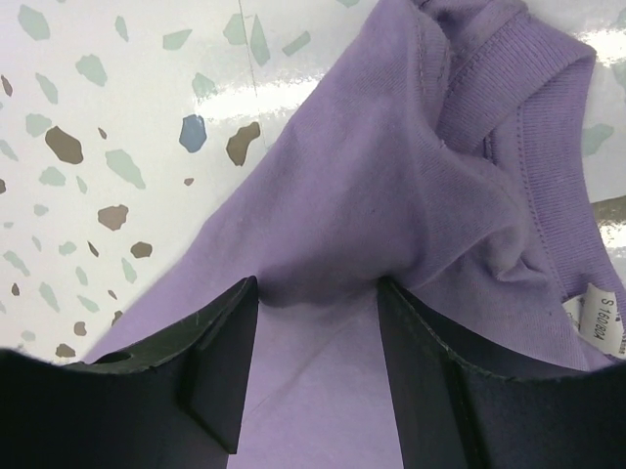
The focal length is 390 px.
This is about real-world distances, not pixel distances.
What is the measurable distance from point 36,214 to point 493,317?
0.223m

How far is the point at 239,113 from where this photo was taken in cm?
14.4

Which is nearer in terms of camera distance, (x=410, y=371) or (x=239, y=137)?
(x=410, y=371)

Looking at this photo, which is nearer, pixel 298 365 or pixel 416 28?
pixel 416 28

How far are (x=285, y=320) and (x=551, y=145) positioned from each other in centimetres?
12.1

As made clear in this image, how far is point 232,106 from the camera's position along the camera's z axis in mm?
144

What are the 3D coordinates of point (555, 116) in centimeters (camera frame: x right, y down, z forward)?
(6.9, -3.6, 11.2)

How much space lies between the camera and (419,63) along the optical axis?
0.111 metres

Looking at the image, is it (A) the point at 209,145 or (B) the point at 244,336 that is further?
(A) the point at 209,145

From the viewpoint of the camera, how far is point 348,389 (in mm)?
177

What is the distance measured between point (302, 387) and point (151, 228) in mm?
104

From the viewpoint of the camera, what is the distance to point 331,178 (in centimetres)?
13.7

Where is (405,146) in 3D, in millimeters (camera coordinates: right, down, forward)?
(27, -30, 123)

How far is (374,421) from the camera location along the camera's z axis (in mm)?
182

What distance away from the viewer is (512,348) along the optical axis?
0.465 feet

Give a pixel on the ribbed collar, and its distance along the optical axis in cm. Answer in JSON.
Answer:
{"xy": [509, 79], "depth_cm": 10.9}

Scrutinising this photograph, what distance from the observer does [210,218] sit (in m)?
0.163

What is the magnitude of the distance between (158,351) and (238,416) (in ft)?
0.159
